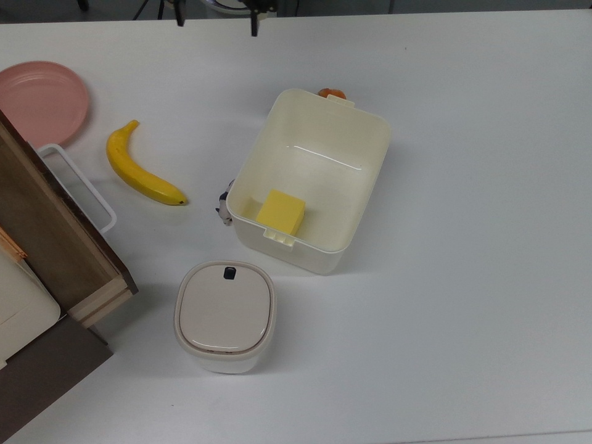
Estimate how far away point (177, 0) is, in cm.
65.0
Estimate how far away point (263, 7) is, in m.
0.639
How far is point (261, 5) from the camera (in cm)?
63.6
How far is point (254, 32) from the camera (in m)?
0.672
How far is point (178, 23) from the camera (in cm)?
67.7
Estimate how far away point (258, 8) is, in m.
0.635
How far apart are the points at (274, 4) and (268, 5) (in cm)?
0.6
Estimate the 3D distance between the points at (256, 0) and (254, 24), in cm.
2.9
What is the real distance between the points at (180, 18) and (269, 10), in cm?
11.5
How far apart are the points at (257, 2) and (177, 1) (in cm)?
9.7
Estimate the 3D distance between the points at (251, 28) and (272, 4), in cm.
4.9
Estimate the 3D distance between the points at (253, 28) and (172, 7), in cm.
10.0
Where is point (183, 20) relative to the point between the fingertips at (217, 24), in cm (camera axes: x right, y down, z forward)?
-4.2, -0.4, -0.5
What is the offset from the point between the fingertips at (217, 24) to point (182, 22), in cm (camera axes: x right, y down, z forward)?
-4.2, -0.1, -0.7
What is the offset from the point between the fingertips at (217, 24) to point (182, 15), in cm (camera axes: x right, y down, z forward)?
-4.2, -0.7, -1.1
